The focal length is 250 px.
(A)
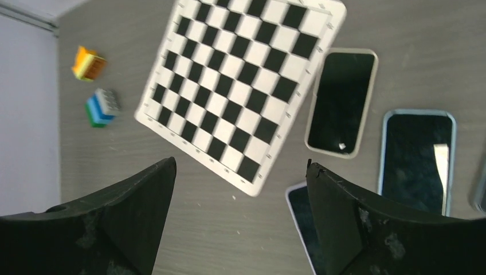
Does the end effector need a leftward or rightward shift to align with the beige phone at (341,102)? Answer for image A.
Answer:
That's right.
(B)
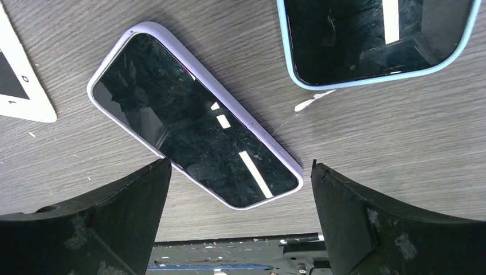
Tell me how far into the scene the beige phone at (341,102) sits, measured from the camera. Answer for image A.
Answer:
The depth is 0.36 metres.
